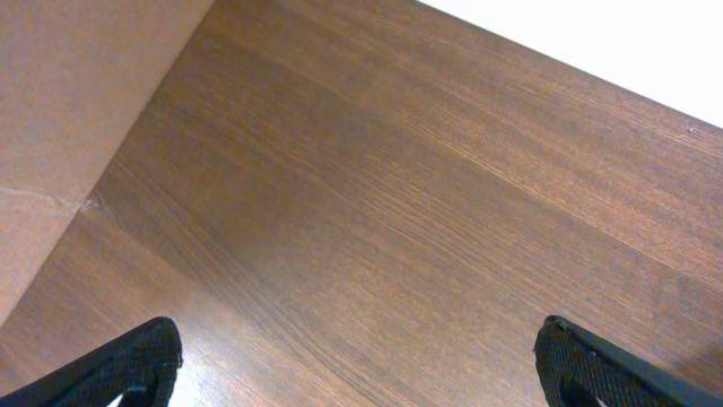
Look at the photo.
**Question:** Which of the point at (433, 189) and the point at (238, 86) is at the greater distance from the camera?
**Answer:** point at (238, 86)

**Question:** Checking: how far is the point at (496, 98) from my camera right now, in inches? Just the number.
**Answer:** 16.1

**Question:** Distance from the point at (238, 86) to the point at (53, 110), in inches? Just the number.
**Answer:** 7.8

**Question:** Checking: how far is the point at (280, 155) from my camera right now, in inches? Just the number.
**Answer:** 17.4

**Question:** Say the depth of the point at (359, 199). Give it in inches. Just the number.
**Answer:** 16.3

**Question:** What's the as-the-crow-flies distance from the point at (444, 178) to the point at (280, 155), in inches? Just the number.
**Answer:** 7.6

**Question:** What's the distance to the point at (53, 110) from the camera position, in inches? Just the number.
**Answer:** 15.6

